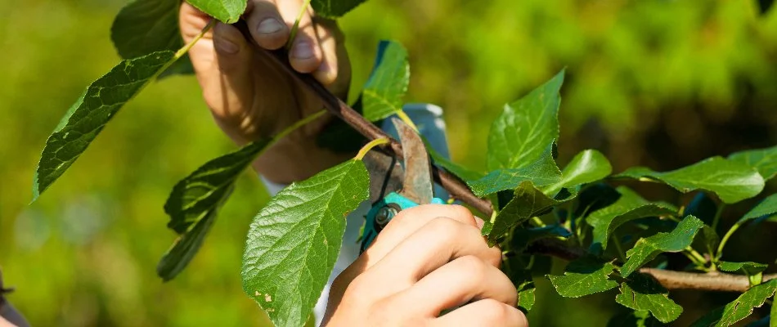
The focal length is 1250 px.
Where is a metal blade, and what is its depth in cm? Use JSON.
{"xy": [415, 165], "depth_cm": 67.9}
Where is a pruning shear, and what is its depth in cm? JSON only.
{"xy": [397, 183], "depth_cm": 71.6}
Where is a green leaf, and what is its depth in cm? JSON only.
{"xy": [93, 115], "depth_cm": 62.7}
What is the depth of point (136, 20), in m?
0.76
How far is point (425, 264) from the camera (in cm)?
60.9
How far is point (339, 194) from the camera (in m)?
0.63
